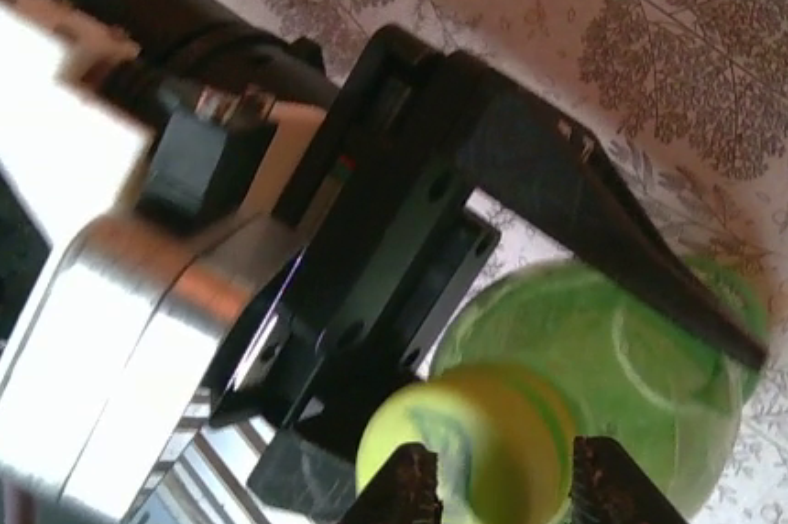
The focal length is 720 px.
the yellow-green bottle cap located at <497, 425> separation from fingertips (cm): 0.8
